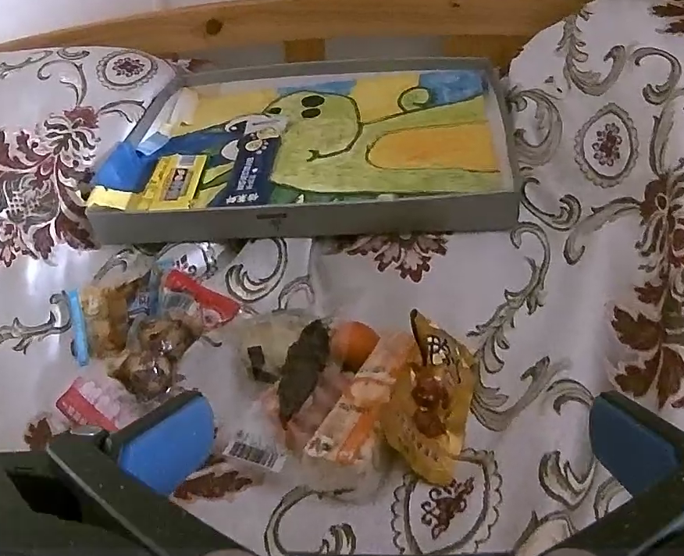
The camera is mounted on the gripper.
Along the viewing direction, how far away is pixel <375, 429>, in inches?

11.6

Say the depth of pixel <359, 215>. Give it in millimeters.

428

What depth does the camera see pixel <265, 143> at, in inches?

21.1

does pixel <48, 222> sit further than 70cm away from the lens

no

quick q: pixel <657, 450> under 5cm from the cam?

no

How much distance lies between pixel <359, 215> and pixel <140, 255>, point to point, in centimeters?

20.0

